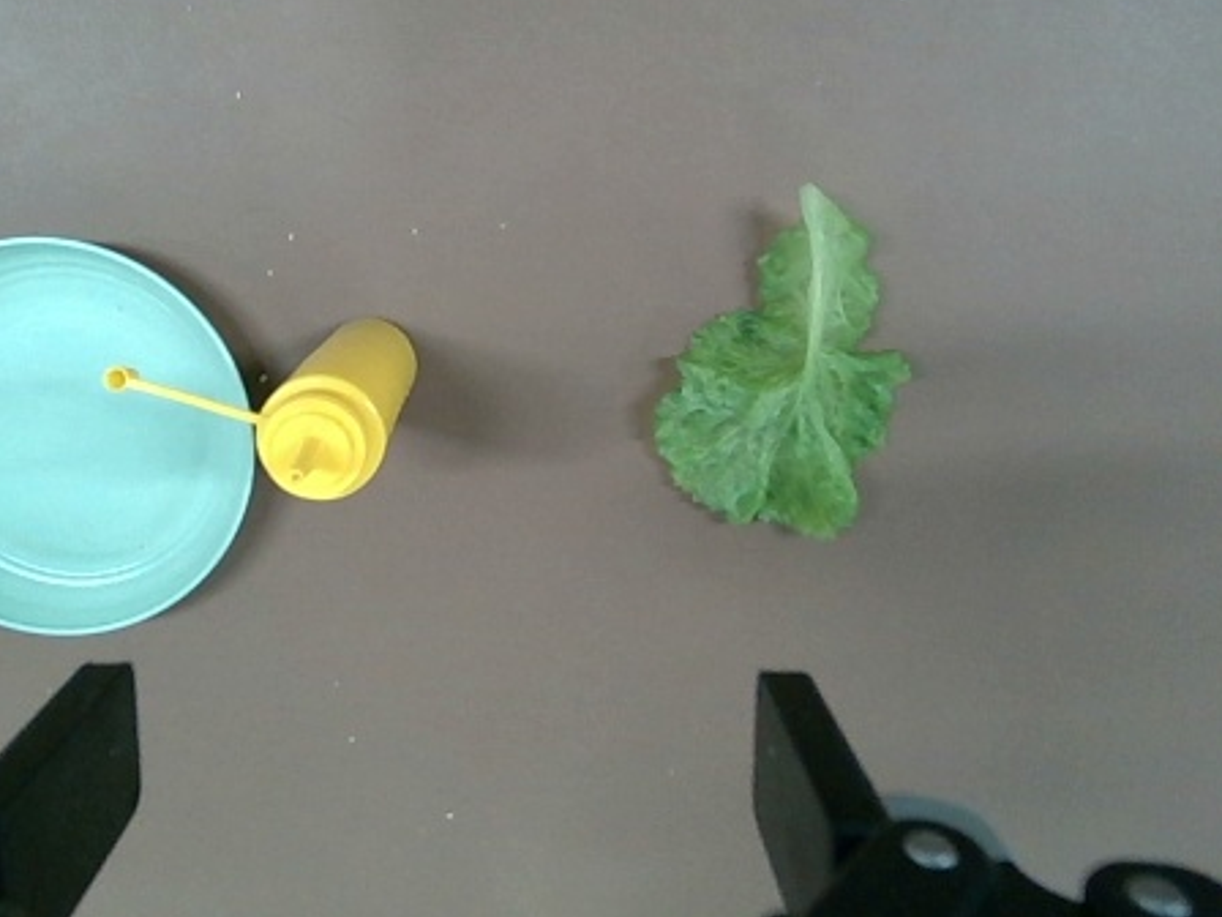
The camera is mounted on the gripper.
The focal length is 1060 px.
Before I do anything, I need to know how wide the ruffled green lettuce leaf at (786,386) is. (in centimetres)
10.3 cm or so.
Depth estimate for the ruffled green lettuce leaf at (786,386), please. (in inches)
It's 19.9 in away.
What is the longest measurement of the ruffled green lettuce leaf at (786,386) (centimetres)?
I'd put the ruffled green lettuce leaf at (786,386) at 15.7 cm.
